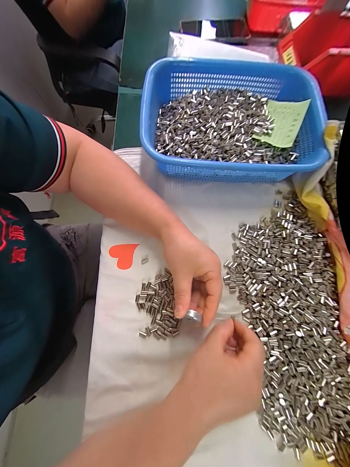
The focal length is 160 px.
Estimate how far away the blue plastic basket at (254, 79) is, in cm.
27.5
